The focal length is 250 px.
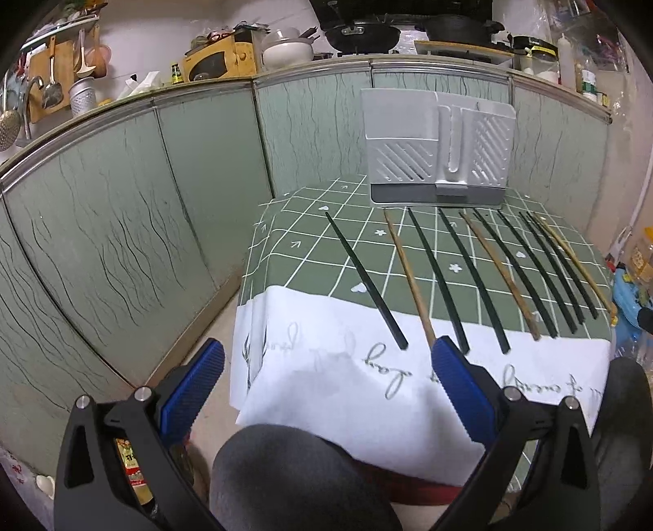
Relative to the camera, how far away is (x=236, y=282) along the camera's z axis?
2.997 feet

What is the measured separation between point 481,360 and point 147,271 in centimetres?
70.3

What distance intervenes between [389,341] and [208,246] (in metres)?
0.716

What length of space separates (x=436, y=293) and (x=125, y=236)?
64.3cm

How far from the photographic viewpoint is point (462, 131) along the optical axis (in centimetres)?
28.1

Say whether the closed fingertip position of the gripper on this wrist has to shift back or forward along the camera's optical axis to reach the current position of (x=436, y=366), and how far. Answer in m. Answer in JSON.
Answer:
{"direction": "back", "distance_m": 0.028}

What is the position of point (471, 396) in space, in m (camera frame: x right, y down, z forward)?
(0.050, 0.043, 0.069)

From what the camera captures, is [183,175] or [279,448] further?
[183,175]

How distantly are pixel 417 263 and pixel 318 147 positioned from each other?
28.64 inches

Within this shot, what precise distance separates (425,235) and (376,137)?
160 millimetres

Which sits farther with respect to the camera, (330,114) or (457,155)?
(330,114)

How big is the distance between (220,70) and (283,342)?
128.0 cm

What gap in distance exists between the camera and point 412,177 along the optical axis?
0.336 m

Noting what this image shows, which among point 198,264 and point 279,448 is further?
point 198,264

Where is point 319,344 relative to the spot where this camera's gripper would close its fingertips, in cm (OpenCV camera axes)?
(-0.6, 2.3, 6.5)

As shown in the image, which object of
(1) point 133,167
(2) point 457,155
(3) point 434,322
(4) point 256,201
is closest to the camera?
(3) point 434,322

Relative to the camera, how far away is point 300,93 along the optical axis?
2.332ft

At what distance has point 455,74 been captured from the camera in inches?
19.73

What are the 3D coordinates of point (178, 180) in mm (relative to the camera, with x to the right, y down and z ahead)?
(-416, -256, 579)

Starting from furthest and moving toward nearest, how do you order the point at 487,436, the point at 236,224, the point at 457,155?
the point at 236,224 → the point at 457,155 → the point at 487,436

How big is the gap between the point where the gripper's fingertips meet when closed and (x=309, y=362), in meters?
0.070

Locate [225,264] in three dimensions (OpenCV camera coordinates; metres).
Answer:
(-0.359, -0.026, 0.840)

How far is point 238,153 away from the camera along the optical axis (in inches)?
30.67

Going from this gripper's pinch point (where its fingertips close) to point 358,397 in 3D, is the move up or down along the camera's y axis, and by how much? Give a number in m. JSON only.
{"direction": "down", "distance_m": 0.058}

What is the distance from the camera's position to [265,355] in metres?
0.208

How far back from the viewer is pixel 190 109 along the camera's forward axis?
0.534m

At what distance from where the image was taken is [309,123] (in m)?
0.778
